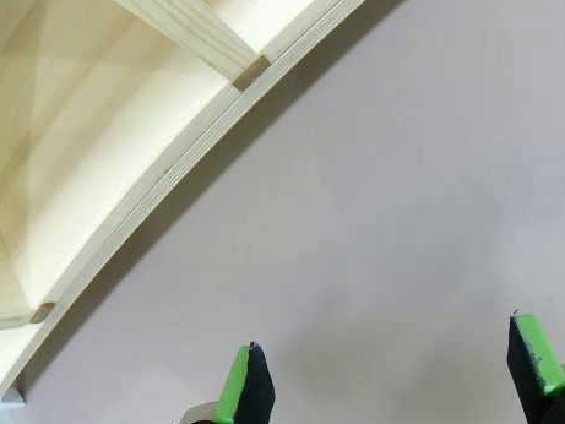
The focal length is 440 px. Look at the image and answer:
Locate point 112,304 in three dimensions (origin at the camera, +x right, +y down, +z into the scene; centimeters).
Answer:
(-12.4, 6.6, 30.1)

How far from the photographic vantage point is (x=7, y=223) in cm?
25.1

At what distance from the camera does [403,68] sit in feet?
0.779

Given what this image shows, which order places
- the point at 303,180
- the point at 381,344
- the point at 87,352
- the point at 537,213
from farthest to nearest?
the point at 87,352 > the point at 303,180 > the point at 381,344 > the point at 537,213

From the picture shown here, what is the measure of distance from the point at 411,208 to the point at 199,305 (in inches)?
5.64

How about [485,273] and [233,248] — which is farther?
[233,248]

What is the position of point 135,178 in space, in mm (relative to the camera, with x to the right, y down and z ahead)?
(-73, -17, 213)

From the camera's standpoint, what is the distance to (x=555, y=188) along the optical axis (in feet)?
0.667

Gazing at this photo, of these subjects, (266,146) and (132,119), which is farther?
(266,146)

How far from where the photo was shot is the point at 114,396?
0.299 meters

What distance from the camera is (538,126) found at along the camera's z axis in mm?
208

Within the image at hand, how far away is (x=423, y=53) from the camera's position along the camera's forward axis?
0.234 m

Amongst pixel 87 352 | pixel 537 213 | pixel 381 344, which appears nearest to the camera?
pixel 537 213

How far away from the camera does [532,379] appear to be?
0.094 metres

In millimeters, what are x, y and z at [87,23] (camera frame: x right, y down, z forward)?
(-121, -114, 238)

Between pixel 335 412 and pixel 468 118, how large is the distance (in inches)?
7.22

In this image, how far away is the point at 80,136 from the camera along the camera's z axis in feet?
0.754

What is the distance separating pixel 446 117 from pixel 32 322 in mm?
276

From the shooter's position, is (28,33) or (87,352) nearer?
(28,33)

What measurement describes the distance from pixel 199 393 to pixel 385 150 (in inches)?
7.61

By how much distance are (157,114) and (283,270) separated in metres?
0.112

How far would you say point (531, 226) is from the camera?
0.207m

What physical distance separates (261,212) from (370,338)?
9.6cm
